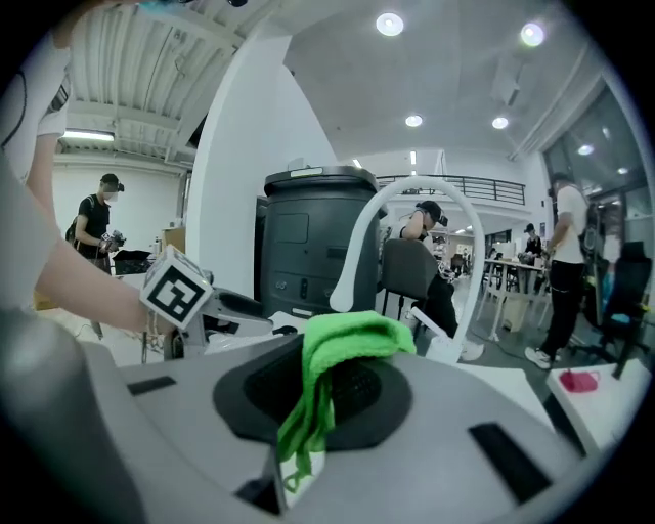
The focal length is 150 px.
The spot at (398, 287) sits 106.3 centimetres from the camera.
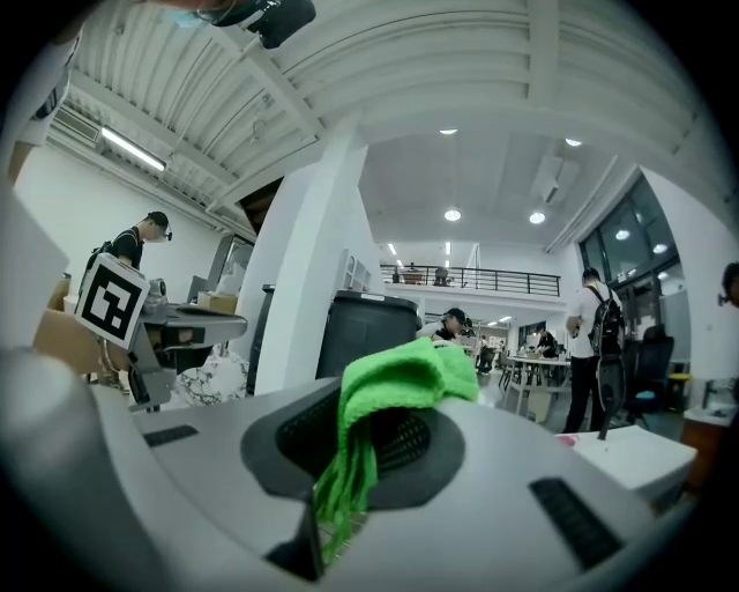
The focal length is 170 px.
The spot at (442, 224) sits 541.6 centimetres from the camera.
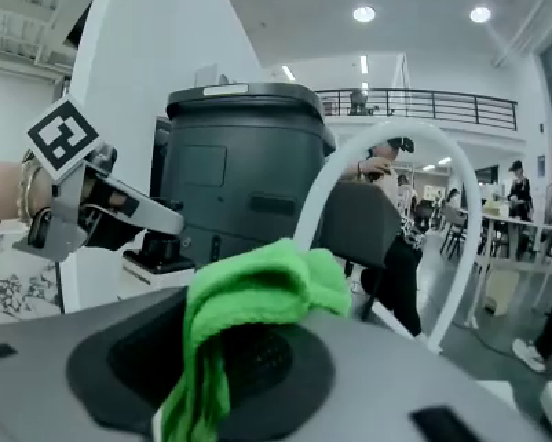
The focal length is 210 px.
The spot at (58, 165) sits 10.6 centimetres from the camera.
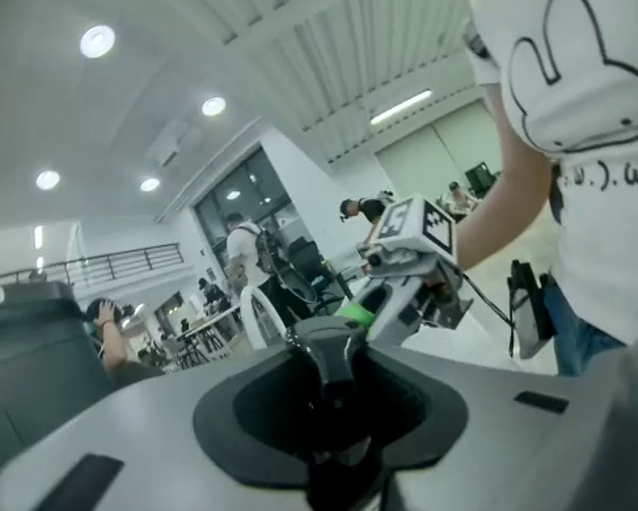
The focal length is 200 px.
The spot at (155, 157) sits 365.5 centimetres from the camera.
